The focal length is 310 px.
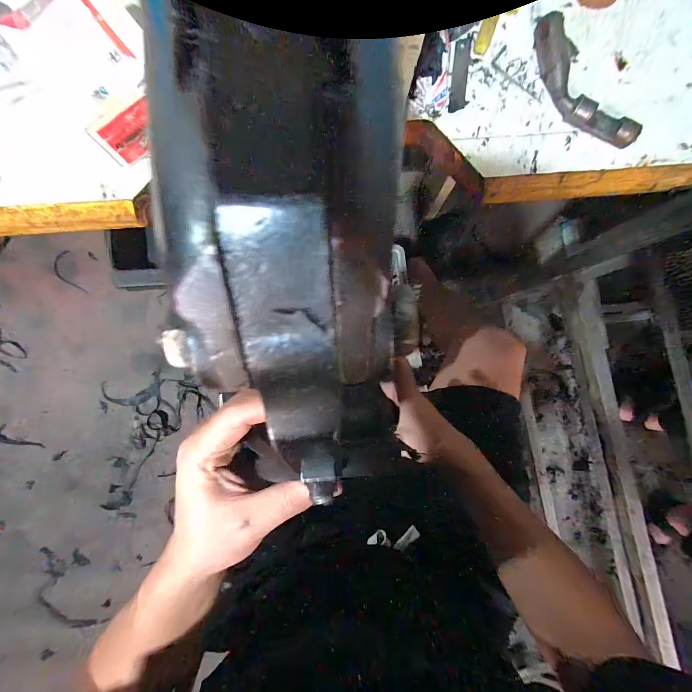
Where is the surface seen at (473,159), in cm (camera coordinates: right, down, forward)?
(14.2, -20.7, 34.0)

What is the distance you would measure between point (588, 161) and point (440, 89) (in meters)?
0.186

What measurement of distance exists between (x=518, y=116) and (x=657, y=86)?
0.172 m

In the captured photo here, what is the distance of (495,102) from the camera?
13.54 inches

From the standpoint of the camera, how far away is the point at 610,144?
1.122 ft

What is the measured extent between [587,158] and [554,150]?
40mm

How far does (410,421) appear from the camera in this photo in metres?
0.361

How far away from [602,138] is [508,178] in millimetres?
110

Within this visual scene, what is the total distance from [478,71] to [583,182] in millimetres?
174

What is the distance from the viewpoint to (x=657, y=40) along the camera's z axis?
0.360 m

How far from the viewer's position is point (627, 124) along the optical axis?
32.8 centimetres

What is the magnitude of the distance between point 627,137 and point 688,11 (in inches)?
7.80

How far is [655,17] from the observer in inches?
14.15

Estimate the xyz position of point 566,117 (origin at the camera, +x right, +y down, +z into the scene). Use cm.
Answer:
(25.0, -25.8, 34.6)

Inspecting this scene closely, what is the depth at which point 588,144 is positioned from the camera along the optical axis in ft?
1.127

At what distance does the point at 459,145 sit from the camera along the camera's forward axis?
0.339 meters

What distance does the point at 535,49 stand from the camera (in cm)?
34.6

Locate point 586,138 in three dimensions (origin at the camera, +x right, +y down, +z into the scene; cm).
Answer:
(27.0, -23.4, 34.3)
